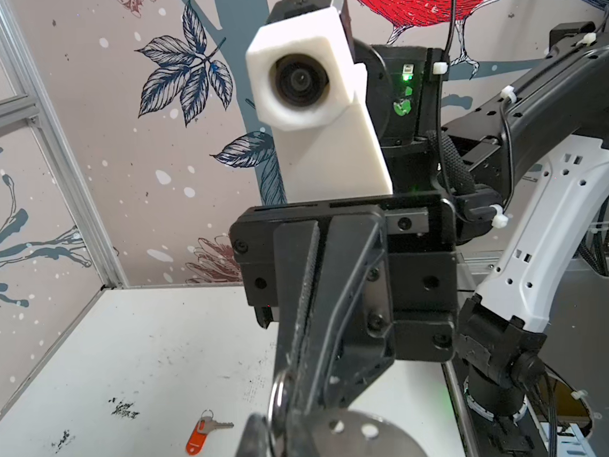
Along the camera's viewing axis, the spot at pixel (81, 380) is 61.2 cm out.
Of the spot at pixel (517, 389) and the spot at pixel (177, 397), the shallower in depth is the spot at pixel (517, 389).
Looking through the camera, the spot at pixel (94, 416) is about 55.0 cm away.
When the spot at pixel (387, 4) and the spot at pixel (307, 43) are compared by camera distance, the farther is the spot at pixel (387, 4).
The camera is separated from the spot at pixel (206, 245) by 81.4 cm.
